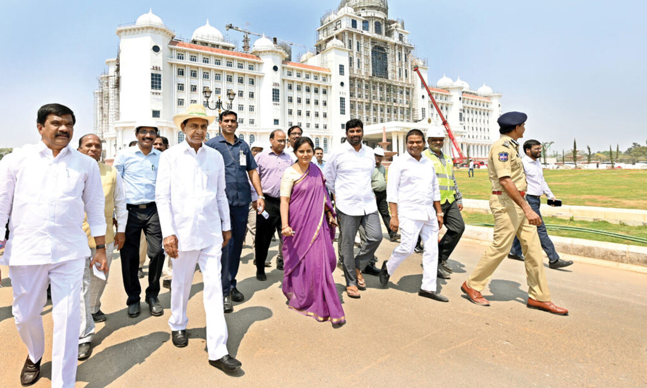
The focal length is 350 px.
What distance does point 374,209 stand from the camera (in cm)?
448

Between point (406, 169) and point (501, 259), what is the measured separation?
143cm

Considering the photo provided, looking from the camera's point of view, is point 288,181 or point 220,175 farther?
point 288,181

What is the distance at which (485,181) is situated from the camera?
23297mm

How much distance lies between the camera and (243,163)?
4.16 meters

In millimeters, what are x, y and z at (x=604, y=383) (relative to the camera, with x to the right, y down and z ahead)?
(1834, 1234, 2299)

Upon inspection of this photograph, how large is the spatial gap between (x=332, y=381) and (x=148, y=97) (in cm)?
4929

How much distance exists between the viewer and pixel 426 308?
371cm

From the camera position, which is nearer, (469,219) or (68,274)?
(68,274)

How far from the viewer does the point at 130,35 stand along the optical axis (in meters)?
44.8

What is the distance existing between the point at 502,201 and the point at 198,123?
3156 millimetres

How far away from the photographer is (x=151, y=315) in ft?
11.9

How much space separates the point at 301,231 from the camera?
12.3ft

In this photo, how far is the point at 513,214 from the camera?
3.66 m

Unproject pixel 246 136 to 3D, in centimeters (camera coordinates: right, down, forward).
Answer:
(-1125, -846, 5178)

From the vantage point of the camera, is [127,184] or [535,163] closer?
[127,184]

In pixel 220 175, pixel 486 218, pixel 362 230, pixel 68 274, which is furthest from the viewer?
pixel 486 218

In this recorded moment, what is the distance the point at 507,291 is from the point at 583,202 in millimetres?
9084

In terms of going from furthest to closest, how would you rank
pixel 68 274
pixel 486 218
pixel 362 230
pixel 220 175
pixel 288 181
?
pixel 486 218, pixel 362 230, pixel 288 181, pixel 220 175, pixel 68 274

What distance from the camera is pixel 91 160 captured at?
96.3 inches

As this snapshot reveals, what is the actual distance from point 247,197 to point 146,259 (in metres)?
3.43

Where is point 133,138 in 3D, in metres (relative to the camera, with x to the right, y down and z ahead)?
(-23.07, -6.80, 42.88)

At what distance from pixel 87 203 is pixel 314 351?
2.01m
